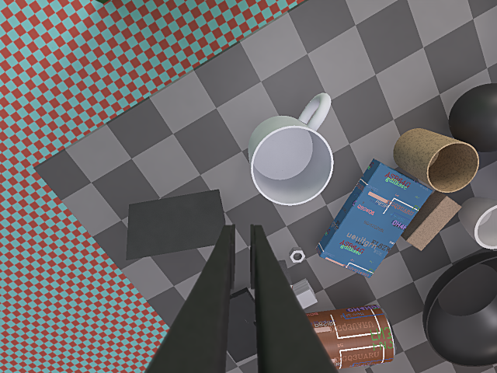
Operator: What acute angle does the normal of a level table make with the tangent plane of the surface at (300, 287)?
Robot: 0°.
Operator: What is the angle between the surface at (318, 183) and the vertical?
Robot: 1°.
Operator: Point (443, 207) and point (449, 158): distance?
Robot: 6.0 centimetres.
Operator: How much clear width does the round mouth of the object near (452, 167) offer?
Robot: 4.6 centimetres.
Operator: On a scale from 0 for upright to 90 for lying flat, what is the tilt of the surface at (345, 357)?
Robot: 83°.
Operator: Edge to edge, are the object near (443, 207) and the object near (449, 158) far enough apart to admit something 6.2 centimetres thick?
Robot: No.
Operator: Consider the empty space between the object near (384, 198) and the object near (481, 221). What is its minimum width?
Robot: 5.1 centimetres.
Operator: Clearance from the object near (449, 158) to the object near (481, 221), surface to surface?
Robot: 6.3 centimetres.
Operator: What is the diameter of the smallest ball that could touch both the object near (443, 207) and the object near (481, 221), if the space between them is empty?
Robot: 1.0 centimetres.
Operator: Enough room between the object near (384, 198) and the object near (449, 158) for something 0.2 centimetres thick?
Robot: Yes.
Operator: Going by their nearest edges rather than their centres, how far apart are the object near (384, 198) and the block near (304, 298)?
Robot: 4.2 centimetres.
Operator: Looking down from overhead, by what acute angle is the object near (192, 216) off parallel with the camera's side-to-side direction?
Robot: 9°.
